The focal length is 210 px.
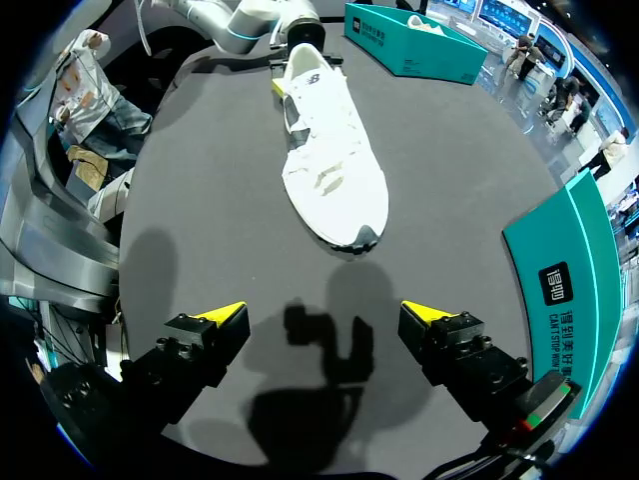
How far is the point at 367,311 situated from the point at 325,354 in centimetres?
6.5

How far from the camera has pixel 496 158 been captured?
297 millimetres

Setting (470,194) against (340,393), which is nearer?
(340,393)

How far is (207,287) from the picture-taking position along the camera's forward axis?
0.220 metres

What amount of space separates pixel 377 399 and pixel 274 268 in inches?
7.59

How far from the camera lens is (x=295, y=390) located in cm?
17.9

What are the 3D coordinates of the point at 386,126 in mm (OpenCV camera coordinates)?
(105, -173, 312)

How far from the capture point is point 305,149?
22.5cm

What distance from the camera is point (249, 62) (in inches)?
16.90

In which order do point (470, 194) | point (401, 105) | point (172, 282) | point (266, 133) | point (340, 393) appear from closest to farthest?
point (340, 393), point (172, 282), point (470, 194), point (266, 133), point (401, 105)

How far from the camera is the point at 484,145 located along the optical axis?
12.11 inches

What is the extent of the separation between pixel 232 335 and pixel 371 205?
168 mm

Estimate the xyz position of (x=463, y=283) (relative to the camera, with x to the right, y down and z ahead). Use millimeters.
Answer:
(176, 66, 218)

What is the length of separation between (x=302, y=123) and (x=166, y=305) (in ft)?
0.944

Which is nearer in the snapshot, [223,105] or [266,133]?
[266,133]

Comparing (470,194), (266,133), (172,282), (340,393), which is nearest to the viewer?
(340,393)

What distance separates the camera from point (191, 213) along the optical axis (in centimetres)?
25.7

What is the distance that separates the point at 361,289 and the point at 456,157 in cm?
27.1

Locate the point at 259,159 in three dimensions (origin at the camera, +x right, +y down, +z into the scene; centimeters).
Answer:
(-9.4, -10.3, 28.6)

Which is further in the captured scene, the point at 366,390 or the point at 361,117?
the point at 361,117

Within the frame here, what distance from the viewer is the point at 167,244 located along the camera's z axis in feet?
0.786

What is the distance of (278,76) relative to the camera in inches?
11.21

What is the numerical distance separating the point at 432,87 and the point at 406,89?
0.092m
